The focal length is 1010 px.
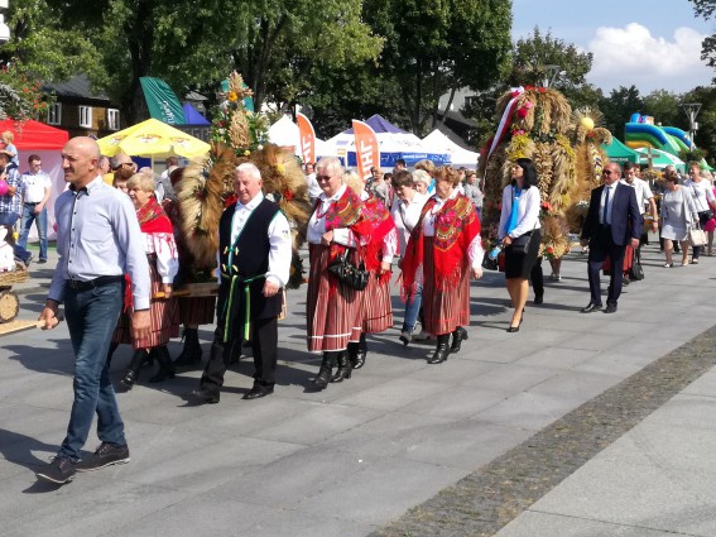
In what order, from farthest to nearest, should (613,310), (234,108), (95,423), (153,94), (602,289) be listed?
(153,94), (602,289), (613,310), (234,108), (95,423)

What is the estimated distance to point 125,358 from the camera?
30.0 ft

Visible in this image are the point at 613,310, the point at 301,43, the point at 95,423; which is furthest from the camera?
the point at 301,43

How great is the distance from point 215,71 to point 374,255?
1015 inches

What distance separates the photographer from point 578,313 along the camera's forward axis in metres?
12.0

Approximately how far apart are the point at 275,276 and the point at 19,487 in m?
2.32

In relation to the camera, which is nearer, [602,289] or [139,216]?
[139,216]

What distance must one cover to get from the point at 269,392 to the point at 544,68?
12.1 metres

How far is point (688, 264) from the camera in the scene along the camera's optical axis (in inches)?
716

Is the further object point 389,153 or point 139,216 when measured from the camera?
point 389,153

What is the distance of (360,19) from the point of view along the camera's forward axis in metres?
45.4

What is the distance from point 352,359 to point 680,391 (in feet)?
8.82

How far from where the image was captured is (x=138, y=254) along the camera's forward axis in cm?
566

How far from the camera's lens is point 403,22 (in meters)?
48.6

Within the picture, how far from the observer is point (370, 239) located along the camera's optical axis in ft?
25.7

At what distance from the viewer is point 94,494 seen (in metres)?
5.50

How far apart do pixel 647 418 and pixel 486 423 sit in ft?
3.66

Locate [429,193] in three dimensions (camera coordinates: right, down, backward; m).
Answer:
(0.75, -0.77, -10.37)

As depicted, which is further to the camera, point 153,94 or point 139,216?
point 153,94

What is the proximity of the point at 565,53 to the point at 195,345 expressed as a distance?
55.0 m

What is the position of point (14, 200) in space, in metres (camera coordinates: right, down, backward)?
(-5.85, -1.18, -17.42)

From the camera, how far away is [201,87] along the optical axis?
36737 mm

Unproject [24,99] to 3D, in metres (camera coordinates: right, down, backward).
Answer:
(-4.68, -2.39, -14.27)
